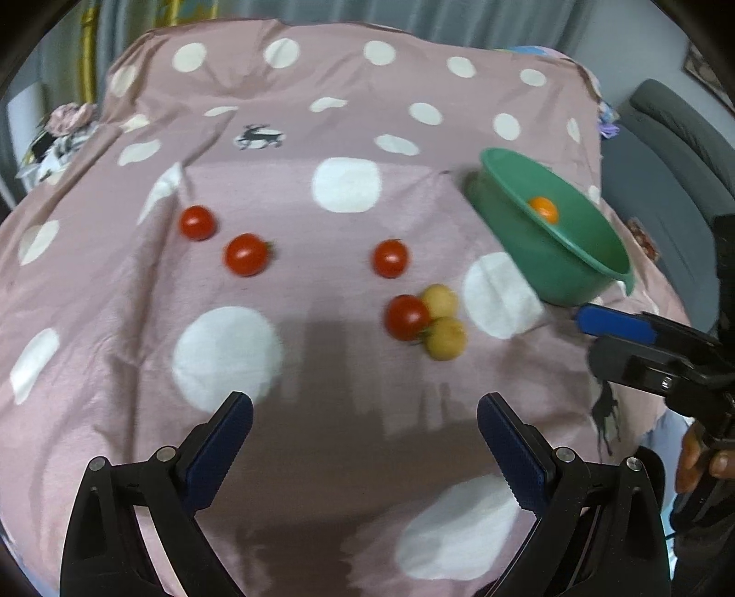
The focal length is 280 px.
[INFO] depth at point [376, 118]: 40.7cm.
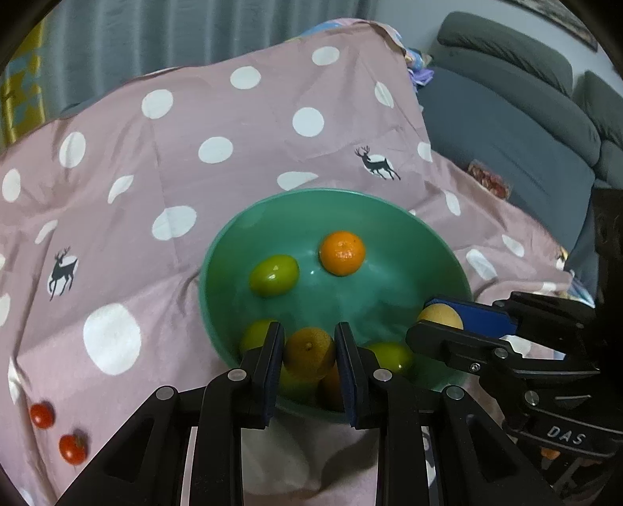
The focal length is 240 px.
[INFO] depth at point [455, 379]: 11.6cm.
